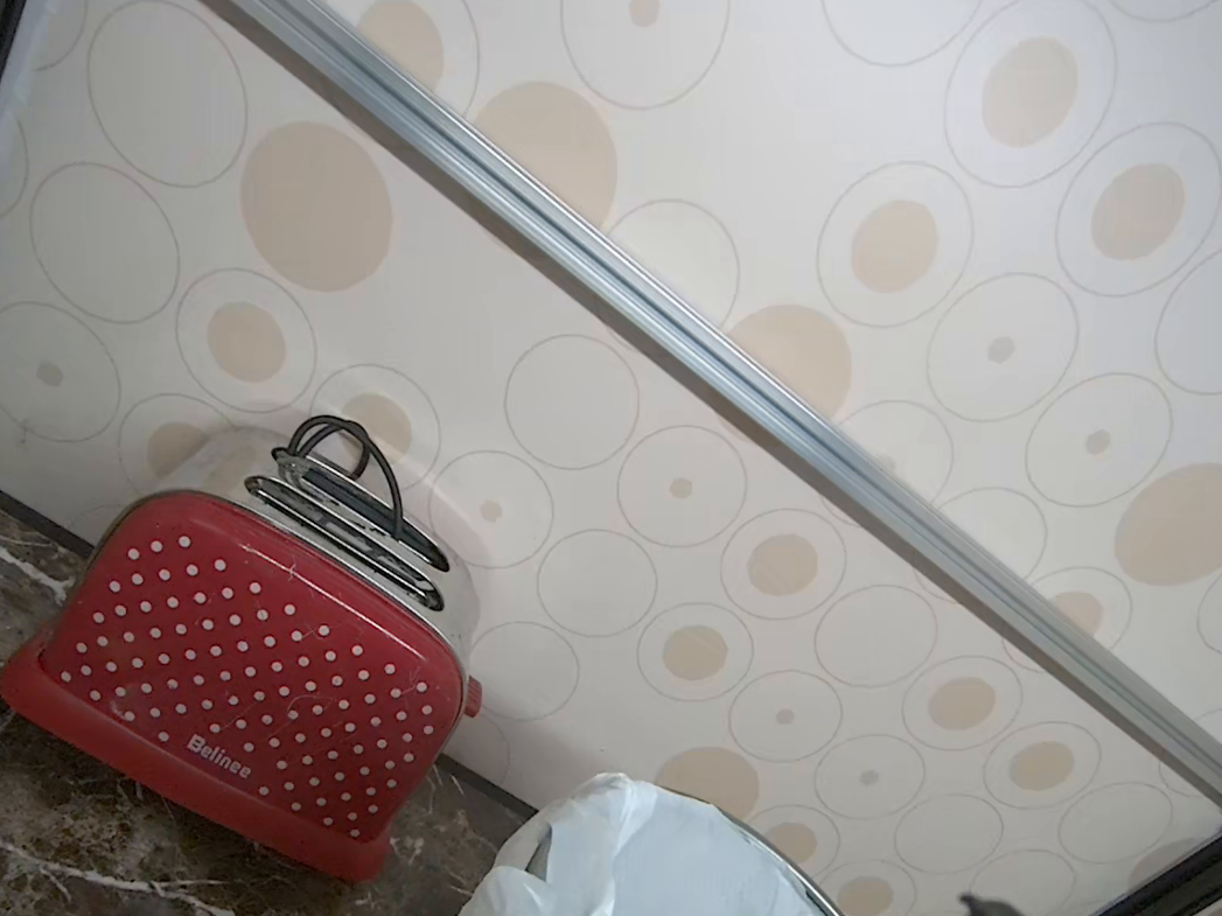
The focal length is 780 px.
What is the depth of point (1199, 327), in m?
0.565
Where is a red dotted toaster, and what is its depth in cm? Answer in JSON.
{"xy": [248, 662], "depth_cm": 49.1}
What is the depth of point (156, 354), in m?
0.598
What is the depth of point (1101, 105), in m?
0.506
